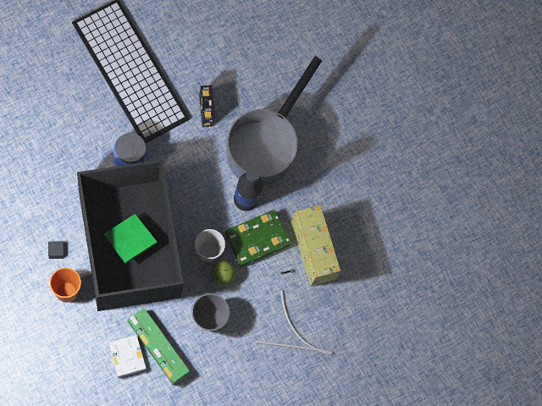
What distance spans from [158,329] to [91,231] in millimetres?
296

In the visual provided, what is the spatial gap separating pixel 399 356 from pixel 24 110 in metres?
1.087

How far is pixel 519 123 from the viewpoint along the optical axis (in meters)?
4.145

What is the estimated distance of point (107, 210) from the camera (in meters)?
3.990

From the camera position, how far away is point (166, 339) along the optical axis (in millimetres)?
3888

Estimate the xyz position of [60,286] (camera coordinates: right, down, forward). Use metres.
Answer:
(-0.500, 0.198, 3.932)

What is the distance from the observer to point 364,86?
413.2 cm

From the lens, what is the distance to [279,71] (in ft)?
13.523

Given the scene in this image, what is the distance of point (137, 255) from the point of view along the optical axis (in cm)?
390.9

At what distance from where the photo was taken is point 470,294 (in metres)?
4.022

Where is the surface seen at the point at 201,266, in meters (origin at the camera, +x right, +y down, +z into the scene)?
(-0.166, 0.152, 3.980)

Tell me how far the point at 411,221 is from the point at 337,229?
0.184 metres

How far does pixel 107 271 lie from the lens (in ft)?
12.967

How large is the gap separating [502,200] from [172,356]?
35.77 inches
